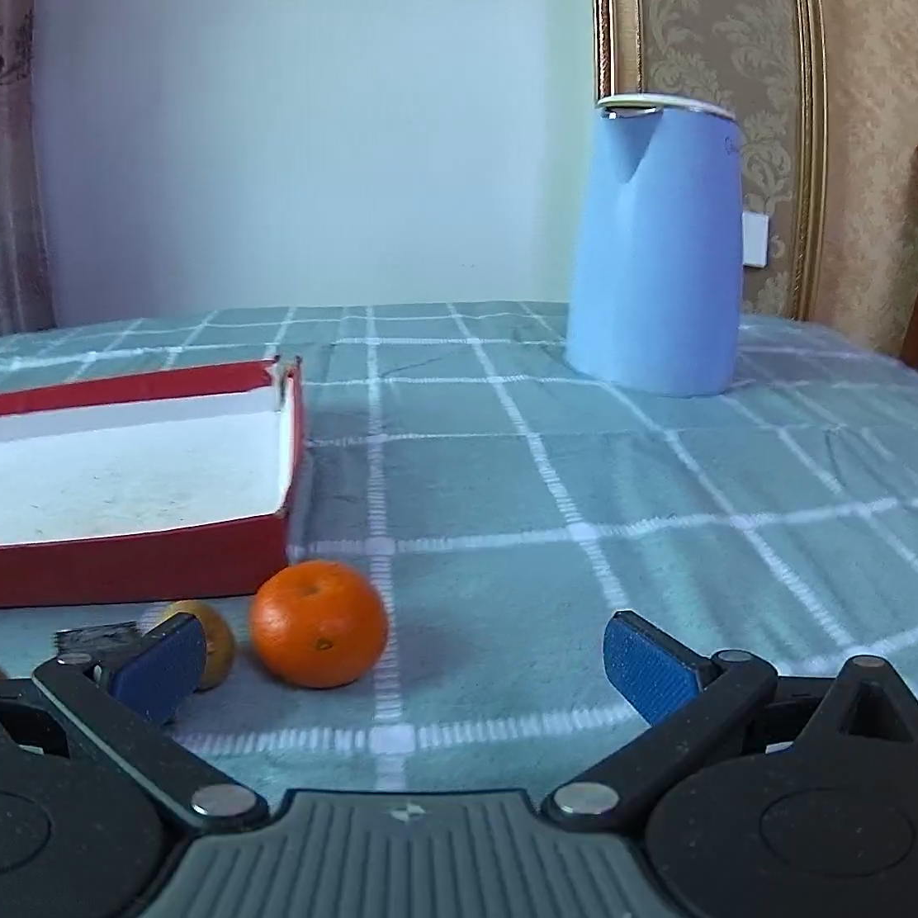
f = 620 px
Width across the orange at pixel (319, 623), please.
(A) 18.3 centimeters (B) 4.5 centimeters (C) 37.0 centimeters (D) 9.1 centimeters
B

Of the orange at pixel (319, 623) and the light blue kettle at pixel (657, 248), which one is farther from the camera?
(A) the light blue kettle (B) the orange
A

